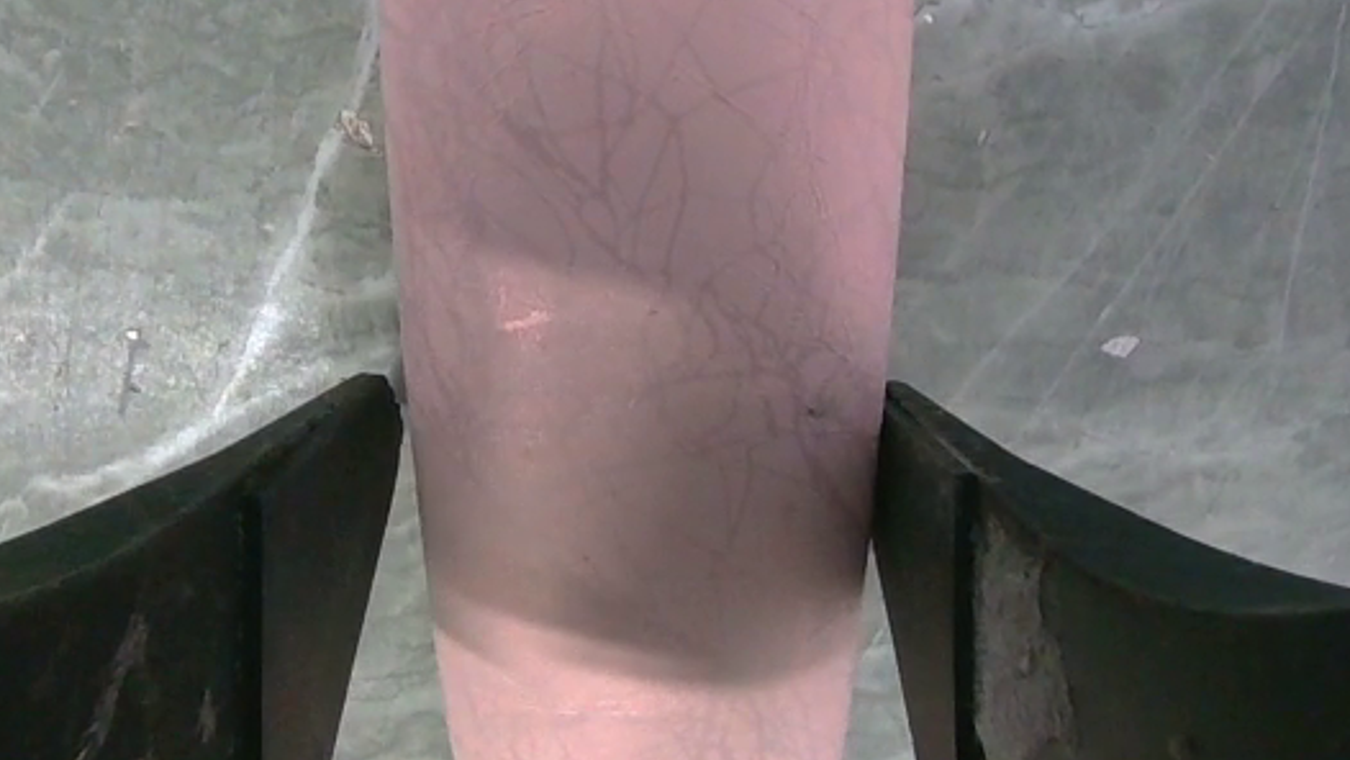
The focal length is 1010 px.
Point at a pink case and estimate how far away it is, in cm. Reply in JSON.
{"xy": [648, 255], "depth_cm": 10.8}
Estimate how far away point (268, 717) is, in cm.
9.4
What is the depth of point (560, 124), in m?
0.105
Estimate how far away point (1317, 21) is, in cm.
14.8
